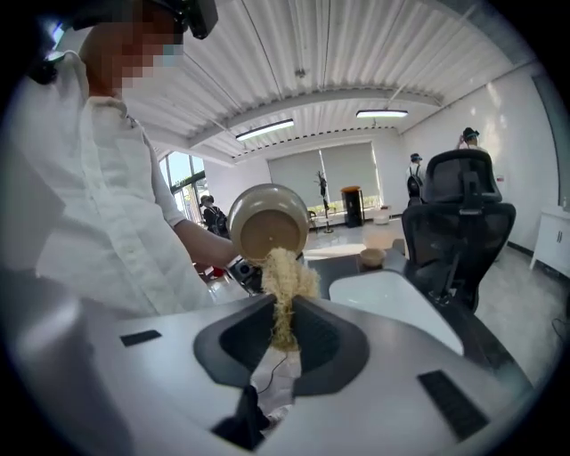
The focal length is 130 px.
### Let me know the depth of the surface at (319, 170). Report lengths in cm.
Roughly 385.5 centimetres from the viewpoint.

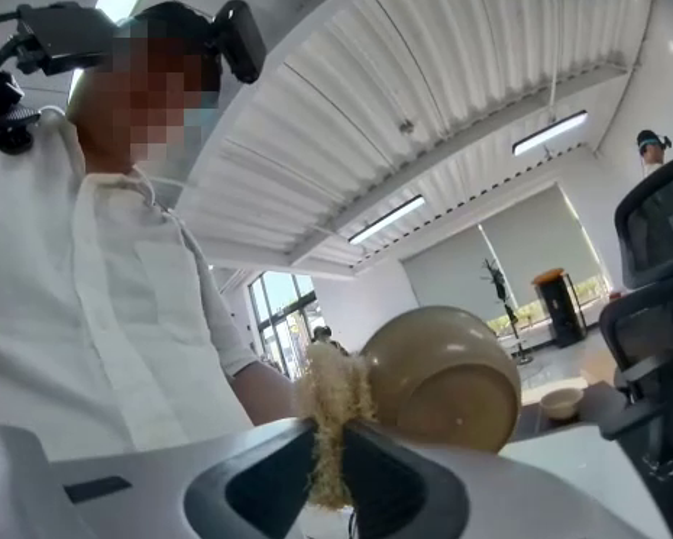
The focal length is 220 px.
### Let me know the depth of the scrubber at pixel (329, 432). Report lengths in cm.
Roughly 8.9 centimetres from the viewpoint.

